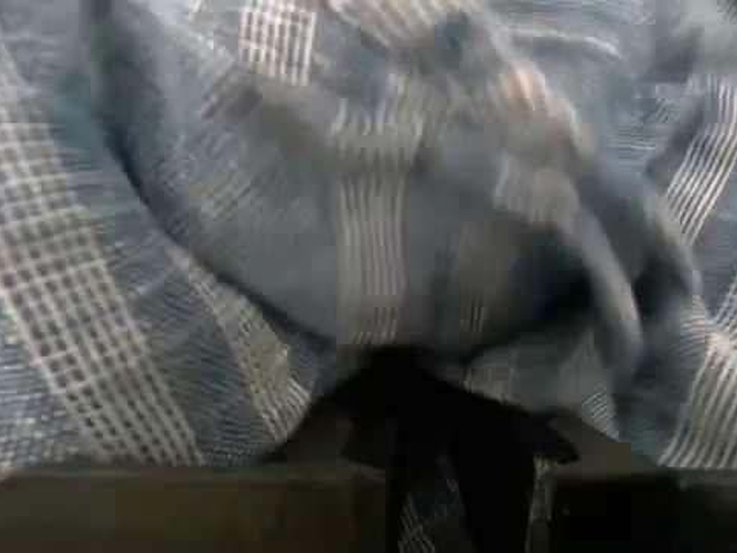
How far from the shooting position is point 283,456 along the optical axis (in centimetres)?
6.2

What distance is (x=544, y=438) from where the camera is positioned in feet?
0.214

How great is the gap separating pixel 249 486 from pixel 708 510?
3.4 centimetres

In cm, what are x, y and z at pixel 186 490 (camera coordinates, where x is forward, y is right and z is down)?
(3.7, -1.4, 1.6)

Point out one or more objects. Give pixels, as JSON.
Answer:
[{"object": "striped garment", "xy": [392, 332]}]

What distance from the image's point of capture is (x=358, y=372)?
0.087 metres

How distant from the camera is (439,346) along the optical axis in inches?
3.53

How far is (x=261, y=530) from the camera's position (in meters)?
0.038

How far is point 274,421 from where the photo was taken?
7.3cm

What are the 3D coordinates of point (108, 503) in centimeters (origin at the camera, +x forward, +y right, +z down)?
(3.7, -2.0, 1.7)

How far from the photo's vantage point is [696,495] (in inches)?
1.31

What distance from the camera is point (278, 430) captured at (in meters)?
0.074
